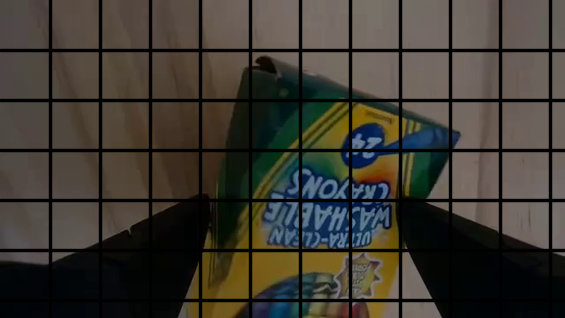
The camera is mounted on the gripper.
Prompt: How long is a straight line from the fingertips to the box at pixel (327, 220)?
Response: The distance from the fingertips to the box at pixel (327, 220) is 2.1 centimeters.

